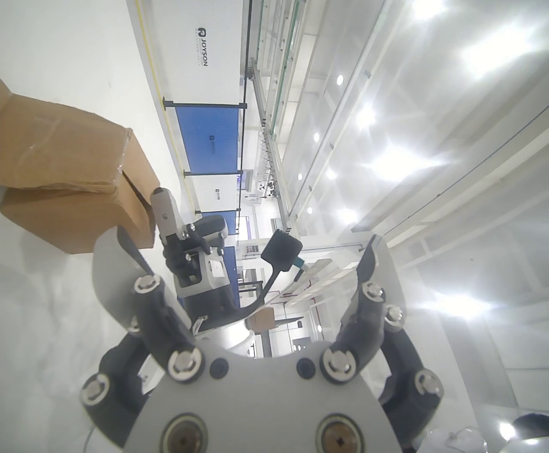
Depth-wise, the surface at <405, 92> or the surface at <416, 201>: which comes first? the surface at <405, 92>
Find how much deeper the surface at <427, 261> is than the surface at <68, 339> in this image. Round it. 4.9 m
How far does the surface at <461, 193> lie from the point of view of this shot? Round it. 4.2 m
